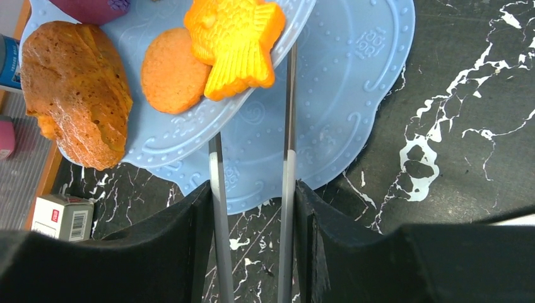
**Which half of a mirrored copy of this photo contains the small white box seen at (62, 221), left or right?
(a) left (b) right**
(b)

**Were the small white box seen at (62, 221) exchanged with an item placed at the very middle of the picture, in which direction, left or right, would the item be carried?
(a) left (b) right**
(a)

